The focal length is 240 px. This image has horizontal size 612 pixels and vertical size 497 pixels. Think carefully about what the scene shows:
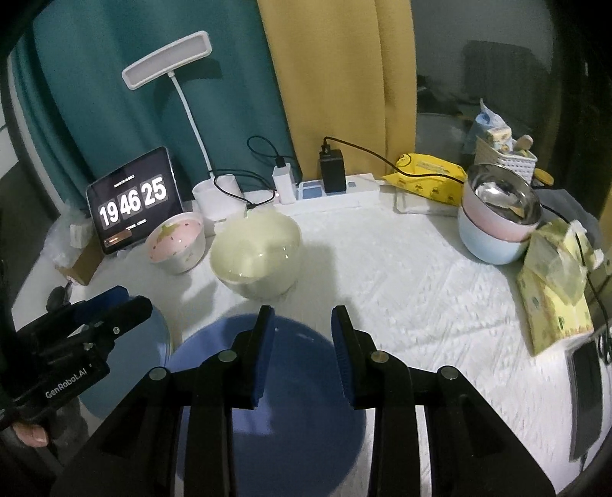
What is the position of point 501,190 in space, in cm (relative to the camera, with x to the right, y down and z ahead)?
(26.7, -7.9, 22.6)

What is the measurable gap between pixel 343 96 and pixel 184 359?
39.5 cm

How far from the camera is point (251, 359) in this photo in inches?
2.96

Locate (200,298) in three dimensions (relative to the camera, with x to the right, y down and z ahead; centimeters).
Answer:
(-14.9, 7.1, 31.4)

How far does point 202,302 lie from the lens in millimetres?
308

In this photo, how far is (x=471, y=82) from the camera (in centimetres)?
39.7

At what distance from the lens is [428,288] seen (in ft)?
0.843

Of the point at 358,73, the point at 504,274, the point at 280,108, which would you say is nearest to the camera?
the point at 504,274

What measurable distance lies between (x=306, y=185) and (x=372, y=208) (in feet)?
0.427

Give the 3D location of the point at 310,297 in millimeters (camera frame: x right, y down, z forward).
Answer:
(9, 60, 286)

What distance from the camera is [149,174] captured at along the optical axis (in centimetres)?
39.8

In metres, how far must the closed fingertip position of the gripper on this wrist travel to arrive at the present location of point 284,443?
0.152

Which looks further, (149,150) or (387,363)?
(149,150)

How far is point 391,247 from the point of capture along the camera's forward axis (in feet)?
1.037

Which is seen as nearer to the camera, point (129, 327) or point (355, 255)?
point (129, 327)

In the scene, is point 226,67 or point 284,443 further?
point 226,67

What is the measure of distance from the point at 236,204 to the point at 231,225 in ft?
0.450

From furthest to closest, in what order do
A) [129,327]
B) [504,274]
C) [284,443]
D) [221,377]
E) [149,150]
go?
[149,150] > [504,274] > [284,443] > [129,327] > [221,377]

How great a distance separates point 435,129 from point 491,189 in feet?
1.315

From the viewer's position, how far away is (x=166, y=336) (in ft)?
0.786

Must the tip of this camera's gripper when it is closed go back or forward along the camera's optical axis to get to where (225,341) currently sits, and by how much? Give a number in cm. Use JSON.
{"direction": "forward", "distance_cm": 5.3}

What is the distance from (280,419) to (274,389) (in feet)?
0.108

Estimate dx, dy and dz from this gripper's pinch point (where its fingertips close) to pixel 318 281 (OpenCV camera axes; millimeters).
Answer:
(18, 5, 173)

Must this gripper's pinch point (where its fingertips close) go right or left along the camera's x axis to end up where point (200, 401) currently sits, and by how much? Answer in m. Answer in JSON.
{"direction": "left", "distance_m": 0.031}

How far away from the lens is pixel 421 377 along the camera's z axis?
67mm

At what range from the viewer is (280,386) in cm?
20.8
